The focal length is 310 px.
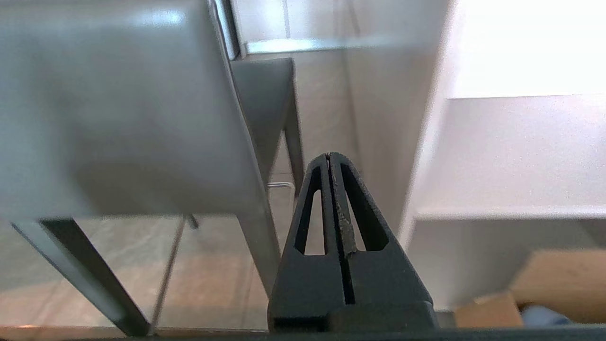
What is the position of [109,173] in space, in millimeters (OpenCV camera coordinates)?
(-220, 1, 340)

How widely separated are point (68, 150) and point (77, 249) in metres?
0.259

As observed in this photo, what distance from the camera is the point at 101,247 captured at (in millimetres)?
1023

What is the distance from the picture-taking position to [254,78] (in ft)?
1.914

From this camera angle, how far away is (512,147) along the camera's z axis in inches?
14.87

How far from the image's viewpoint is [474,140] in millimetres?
371

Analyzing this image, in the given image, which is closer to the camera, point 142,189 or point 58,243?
point 142,189

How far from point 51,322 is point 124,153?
85.4cm

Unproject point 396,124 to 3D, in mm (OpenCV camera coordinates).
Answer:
(151, -81, 502)

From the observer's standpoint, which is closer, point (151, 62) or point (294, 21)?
point (151, 62)

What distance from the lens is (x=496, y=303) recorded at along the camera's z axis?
0.604 m

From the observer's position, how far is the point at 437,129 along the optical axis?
35.5 centimetres

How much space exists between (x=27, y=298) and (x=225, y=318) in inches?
24.33

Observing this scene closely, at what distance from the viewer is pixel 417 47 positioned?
0.378 m

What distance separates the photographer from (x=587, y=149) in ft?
1.240

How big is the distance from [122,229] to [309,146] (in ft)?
2.590

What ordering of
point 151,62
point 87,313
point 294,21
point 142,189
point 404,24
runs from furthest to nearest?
point 294,21
point 87,313
point 404,24
point 142,189
point 151,62
